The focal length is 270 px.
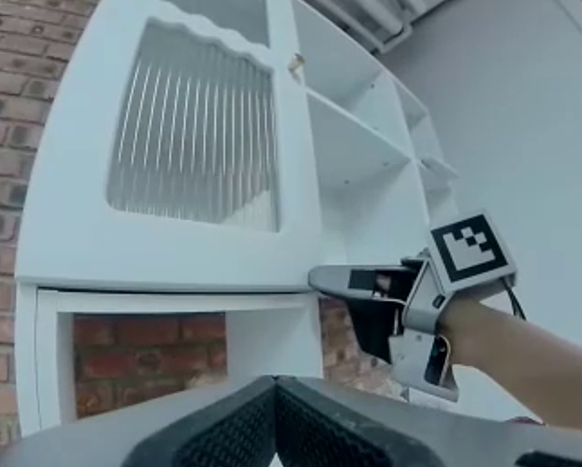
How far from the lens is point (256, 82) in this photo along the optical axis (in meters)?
0.33

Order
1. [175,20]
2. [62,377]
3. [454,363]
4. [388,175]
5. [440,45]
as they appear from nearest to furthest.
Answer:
[62,377] < [454,363] < [175,20] < [388,175] < [440,45]

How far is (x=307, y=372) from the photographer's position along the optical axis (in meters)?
0.30

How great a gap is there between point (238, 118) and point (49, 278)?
248 millimetres

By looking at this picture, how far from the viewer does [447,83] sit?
116.5 centimetres

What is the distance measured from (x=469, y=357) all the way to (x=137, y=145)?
0.35m

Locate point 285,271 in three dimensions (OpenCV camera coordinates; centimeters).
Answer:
(-0.5, 3.9, 28.0)

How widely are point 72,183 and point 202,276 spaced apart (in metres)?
0.13

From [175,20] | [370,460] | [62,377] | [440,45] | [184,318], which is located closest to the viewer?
[370,460]

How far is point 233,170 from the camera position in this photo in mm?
276

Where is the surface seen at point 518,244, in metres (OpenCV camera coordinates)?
(0.856, 0.030, 0.877)

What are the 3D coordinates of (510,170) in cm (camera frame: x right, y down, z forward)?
(87.8, -25.9, 93.2)

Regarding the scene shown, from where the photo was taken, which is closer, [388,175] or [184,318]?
[184,318]

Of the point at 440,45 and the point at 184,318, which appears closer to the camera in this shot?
the point at 184,318

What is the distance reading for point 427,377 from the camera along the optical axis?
8.58 inches

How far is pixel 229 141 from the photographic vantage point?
0.28 m

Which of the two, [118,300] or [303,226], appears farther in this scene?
[303,226]

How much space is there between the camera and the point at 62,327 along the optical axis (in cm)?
16.7

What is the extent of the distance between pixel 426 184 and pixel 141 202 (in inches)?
31.96

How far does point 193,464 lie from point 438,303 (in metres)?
0.21

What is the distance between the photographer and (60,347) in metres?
0.16

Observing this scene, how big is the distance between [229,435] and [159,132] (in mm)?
249

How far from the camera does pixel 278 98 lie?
343 mm
